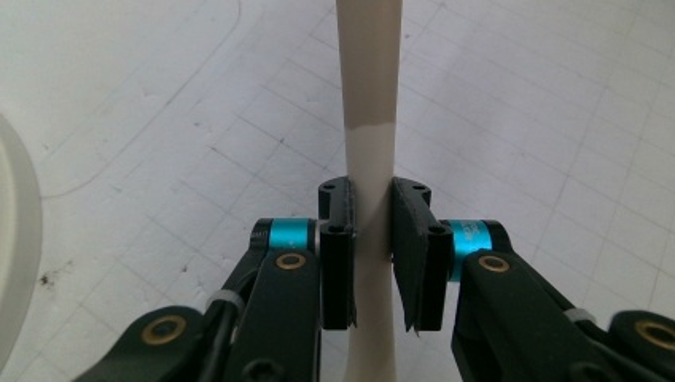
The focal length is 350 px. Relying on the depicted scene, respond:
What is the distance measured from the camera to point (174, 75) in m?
0.17

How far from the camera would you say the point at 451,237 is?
0.242ft

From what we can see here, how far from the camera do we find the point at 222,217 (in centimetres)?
14.5

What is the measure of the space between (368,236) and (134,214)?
106 mm

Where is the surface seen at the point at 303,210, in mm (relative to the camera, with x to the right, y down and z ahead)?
(-15, 8, 147)

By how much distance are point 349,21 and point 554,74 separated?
144 millimetres

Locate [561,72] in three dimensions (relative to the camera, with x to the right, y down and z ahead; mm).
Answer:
(115, -61, 177)

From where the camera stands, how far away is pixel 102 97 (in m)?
0.16

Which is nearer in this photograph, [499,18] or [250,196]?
[250,196]

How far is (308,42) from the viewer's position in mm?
176

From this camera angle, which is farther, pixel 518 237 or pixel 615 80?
pixel 615 80

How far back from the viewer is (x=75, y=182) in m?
0.15

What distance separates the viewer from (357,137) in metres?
0.09

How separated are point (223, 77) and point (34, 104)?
87mm

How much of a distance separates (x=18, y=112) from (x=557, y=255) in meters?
0.25

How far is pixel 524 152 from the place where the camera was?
161 millimetres

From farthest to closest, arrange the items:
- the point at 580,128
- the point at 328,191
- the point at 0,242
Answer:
1. the point at 580,128
2. the point at 0,242
3. the point at 328,191
